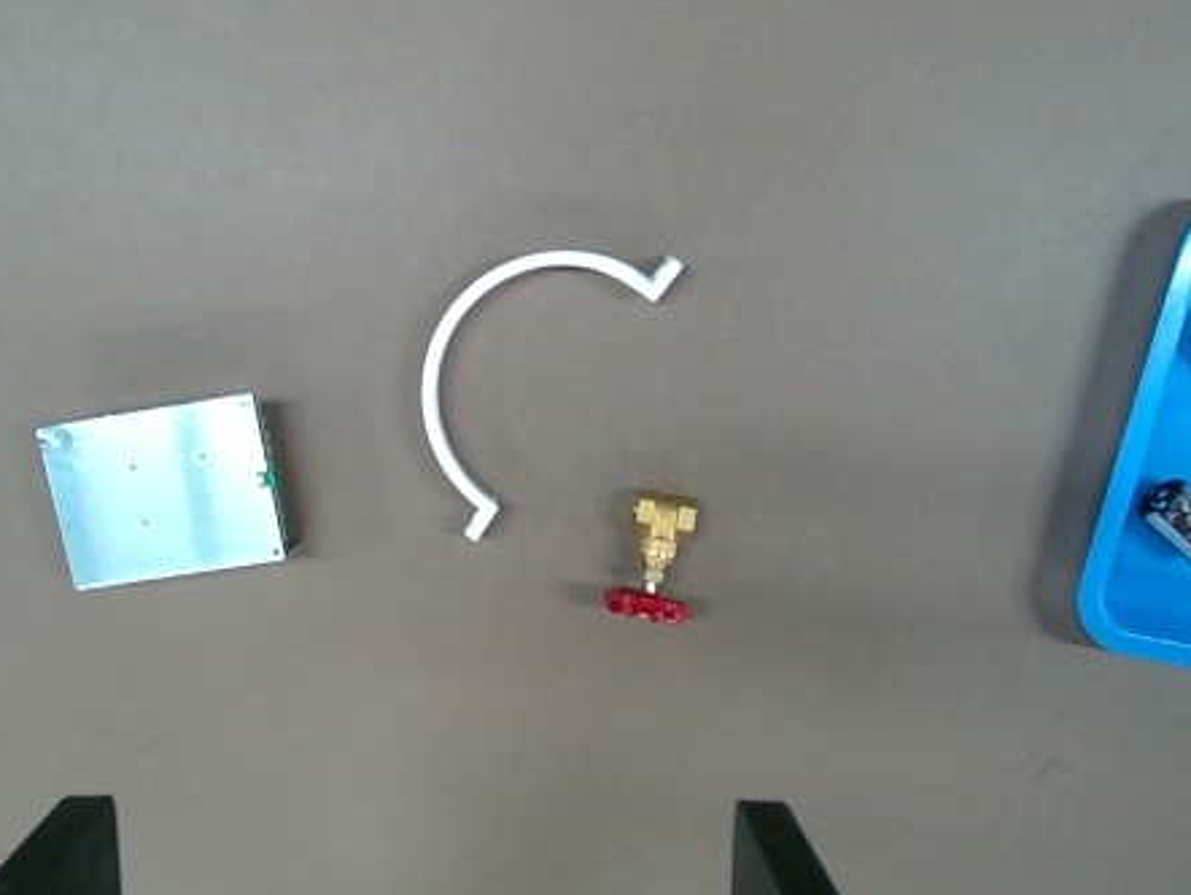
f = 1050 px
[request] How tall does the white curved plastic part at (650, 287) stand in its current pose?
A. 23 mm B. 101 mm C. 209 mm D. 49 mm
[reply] A
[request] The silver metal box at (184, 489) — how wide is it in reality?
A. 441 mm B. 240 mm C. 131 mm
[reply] C
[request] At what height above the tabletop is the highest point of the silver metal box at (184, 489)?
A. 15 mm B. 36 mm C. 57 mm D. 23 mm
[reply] B
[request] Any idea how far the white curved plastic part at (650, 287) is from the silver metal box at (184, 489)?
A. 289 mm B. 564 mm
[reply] A
